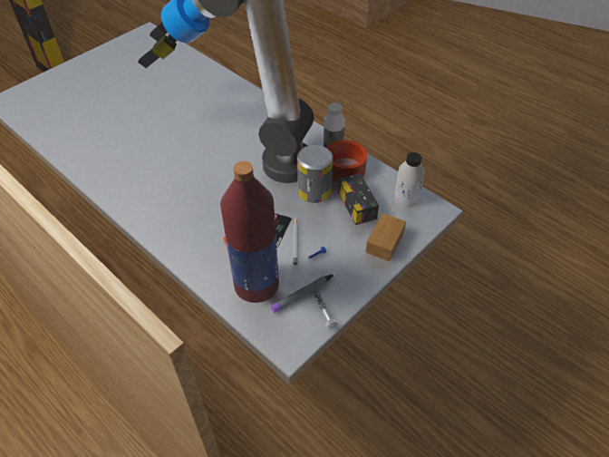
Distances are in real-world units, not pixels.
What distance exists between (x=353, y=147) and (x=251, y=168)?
487mm

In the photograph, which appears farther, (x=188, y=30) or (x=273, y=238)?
(x=188, y=30)

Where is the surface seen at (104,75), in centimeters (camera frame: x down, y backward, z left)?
(-41.5, -157.5, 54.3)

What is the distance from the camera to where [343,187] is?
1234 mm

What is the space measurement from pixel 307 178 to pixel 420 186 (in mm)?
237

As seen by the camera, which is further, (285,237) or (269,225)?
(285,237)

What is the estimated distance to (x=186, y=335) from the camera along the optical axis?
6.075 ft

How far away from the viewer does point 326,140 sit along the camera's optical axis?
4.383ft

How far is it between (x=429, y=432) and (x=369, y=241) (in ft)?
2.551

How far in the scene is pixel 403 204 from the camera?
1252 millimetres

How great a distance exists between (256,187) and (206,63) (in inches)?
32.44

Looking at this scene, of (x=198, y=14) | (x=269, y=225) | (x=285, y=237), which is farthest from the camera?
(x=285, y=237)

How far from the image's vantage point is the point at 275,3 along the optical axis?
1.027 meters

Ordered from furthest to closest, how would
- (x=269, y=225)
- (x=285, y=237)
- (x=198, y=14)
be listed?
(x=285, y=237), (x=198, y=14), (x=269, y=225)

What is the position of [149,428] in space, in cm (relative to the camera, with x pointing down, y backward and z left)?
(44.7, -129.7, 34.6)

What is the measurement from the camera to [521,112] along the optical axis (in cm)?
257.2

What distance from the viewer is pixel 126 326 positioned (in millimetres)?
741

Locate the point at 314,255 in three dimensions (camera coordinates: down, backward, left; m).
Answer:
(0.054, -1.163, -0.021)

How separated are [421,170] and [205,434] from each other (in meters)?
0.670

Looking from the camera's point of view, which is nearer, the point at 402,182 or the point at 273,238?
the point at 273,238

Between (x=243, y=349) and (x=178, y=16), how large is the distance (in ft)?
3.474

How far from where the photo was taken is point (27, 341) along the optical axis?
1841 millimetres

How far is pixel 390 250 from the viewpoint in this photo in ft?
3.730
